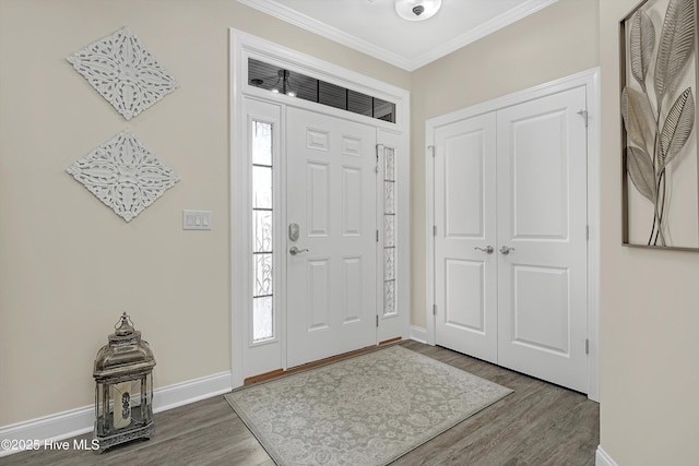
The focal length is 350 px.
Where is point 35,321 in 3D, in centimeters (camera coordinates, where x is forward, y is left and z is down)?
(177, 158, 45)

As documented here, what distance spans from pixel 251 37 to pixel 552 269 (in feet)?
8.73

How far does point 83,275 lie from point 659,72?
272 cm

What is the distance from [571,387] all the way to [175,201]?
2840mm

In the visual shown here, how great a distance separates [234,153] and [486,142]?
1.94 metres

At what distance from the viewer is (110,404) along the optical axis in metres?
1.80

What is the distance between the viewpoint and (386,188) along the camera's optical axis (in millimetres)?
3275

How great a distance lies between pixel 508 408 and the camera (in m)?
2.10

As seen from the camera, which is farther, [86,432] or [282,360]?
[282,360]

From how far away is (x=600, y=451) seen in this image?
5.03 ft

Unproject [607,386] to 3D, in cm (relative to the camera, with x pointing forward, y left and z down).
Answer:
(148, -109, 65)

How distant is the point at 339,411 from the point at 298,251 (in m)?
1.15

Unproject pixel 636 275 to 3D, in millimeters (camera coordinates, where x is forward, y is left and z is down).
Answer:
(1333, -1089, 162)

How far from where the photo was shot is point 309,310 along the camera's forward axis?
2.76m

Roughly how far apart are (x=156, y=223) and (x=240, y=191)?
1.83ft

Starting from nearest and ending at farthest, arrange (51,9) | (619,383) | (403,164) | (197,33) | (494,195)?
(619,383) → (51,9) → (197,33) → (494,195) → (403,164)

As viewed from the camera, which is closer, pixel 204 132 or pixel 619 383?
pixel 619 383

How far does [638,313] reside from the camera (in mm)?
1319

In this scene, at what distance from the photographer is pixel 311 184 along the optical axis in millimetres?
2762

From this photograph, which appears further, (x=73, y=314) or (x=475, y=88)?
(x=475, y=88)

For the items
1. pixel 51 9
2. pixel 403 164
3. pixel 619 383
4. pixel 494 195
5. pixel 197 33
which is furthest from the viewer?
pixel 403 164

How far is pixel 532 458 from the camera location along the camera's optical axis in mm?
1649

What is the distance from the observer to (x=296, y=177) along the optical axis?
267 cm
